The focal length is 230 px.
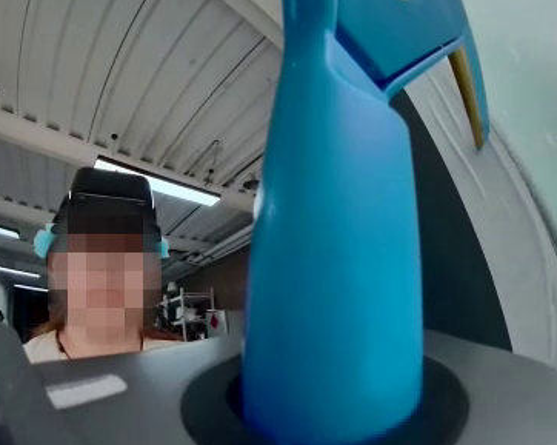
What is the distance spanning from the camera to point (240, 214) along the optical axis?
3576 mm

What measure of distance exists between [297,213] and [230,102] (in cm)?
196.2

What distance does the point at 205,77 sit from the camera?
1509 millimetres

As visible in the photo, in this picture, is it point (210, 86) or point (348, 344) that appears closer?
point (348, 344)

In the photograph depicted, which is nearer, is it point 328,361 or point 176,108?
point 328,361

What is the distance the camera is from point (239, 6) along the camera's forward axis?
0.896m

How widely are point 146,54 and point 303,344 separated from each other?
1.869 meters

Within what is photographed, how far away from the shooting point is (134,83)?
1.446m

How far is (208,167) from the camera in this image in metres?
2.480

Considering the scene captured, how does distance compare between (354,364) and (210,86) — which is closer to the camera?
(354,364)

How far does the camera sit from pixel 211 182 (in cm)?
273.7

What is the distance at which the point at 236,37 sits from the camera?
1.250 m

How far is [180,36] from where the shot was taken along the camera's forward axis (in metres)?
1.195

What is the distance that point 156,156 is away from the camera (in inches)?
86.24

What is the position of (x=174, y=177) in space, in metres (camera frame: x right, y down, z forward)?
(-1.131, -0.459, 2.486)

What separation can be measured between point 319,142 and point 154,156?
2.536 metres

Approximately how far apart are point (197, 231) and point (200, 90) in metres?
2.715

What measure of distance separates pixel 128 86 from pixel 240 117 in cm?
90.9

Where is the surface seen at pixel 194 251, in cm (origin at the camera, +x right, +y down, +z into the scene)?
(-153.1, 53.8, 431.1)

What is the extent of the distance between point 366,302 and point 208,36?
172.8 cm

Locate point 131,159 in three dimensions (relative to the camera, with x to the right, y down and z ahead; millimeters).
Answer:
(-1455, -574, 2144)
